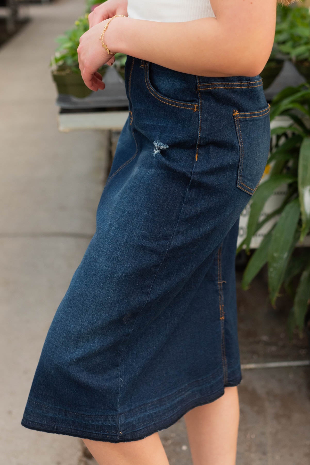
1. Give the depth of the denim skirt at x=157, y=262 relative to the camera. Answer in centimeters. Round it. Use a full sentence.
The denim skirt at x=157, y=262 is at a depth of 113 centimeters.
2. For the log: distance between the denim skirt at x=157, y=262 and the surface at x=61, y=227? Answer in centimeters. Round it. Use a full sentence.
From the denim skirt at x=157, y=262 to the surface at x=61, y=227 it is 184 centimeters.
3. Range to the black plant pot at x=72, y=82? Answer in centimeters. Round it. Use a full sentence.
The depth of the black plant pot at x=72, y=82 is 214 centimeters.
